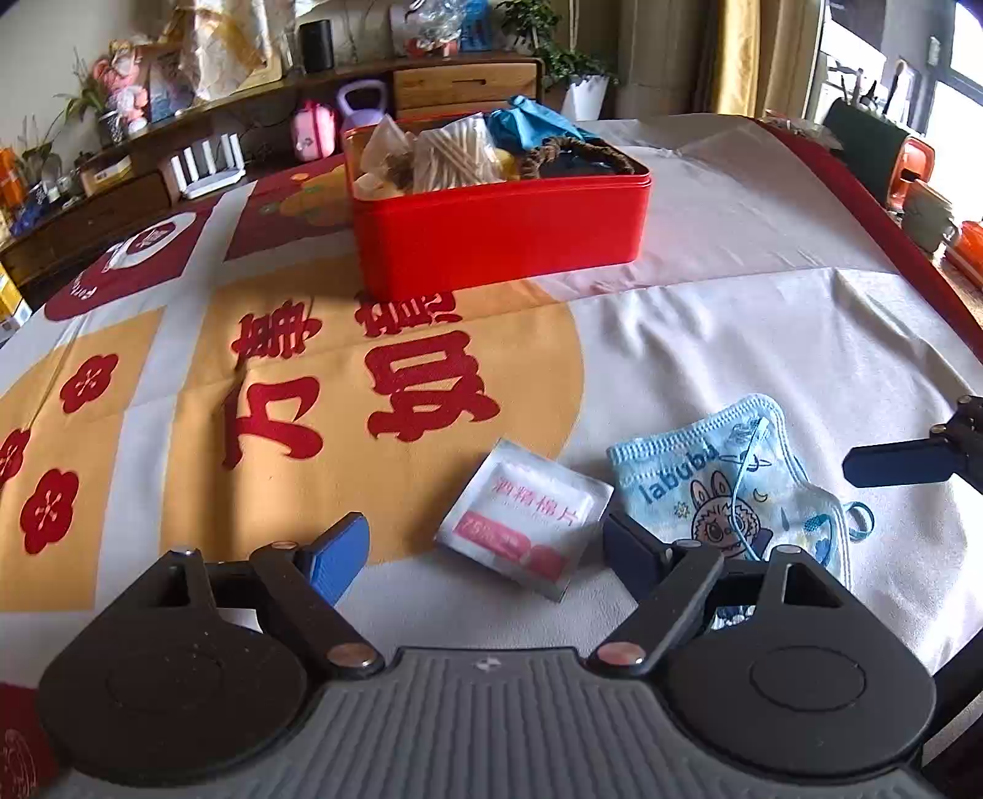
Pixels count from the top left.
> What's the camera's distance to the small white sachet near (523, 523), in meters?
~0.152 m
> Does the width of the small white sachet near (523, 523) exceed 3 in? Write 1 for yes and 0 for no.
0
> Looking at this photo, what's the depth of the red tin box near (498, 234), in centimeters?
~23.5 cm
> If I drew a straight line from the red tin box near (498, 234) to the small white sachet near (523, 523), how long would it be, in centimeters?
~15.7 cm
